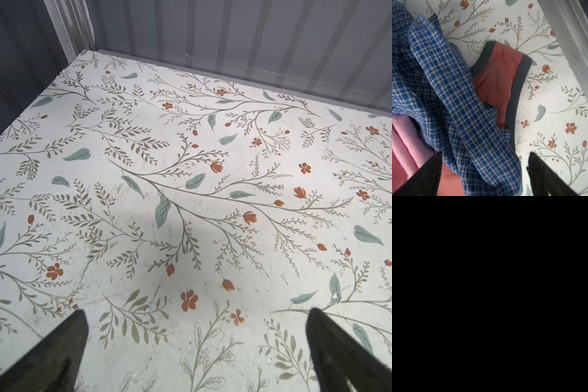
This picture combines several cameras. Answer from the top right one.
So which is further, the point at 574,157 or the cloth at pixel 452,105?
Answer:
point at 574,157
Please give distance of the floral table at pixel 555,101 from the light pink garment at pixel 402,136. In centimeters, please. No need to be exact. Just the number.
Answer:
20
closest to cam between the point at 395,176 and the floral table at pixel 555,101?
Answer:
point at 395,176
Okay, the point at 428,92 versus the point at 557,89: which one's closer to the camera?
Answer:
point at 428,92
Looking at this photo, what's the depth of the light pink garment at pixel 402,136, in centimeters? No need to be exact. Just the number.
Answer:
11
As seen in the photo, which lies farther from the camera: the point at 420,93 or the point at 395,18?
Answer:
point at 395,18
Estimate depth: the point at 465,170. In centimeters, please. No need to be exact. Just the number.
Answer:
10
